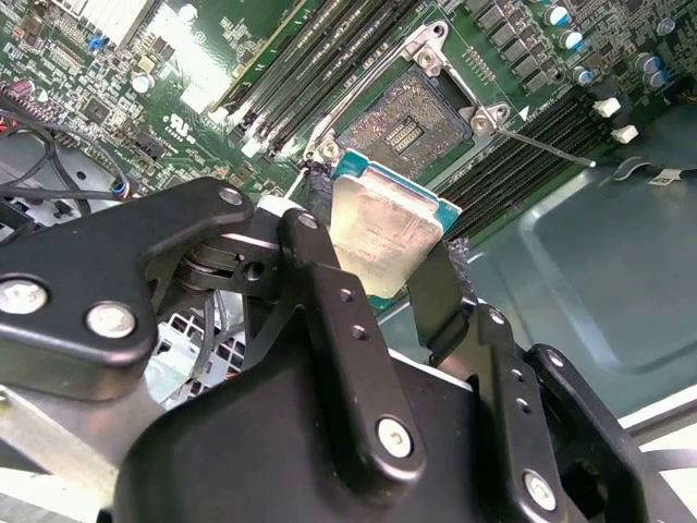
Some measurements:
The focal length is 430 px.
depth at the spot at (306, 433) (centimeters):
6.5
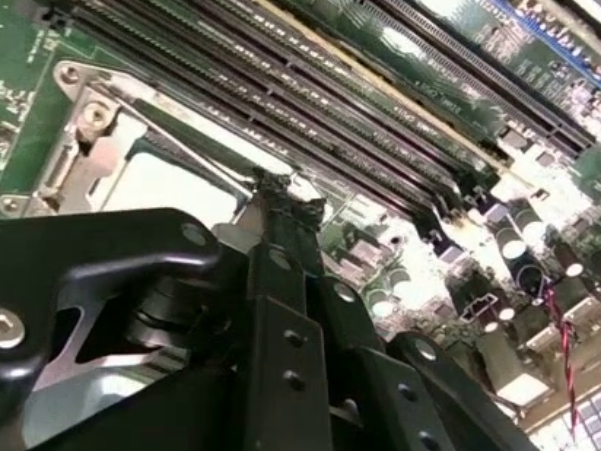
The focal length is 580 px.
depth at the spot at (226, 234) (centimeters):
13.3
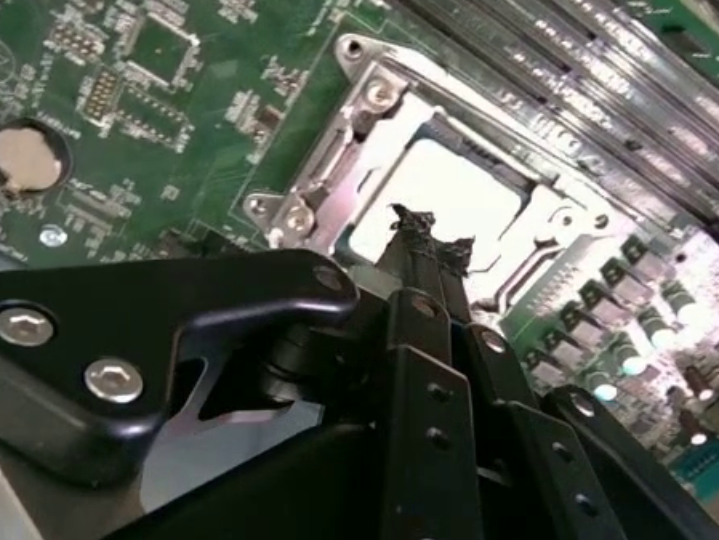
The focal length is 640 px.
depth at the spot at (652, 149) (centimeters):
18.8
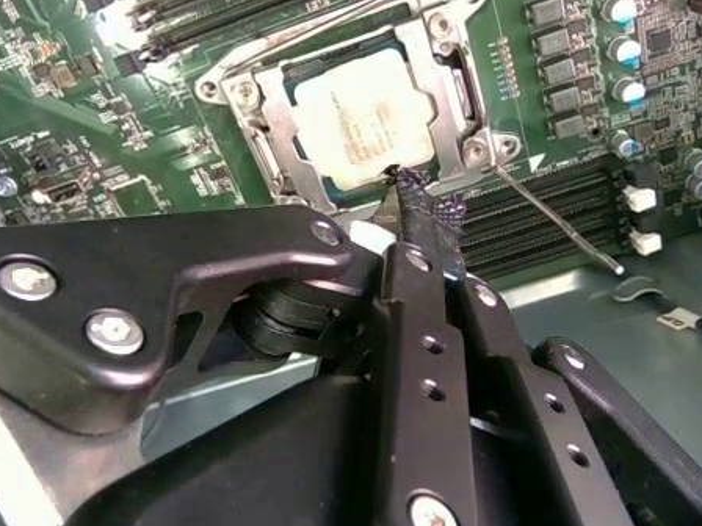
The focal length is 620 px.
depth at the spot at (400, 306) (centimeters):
10.0
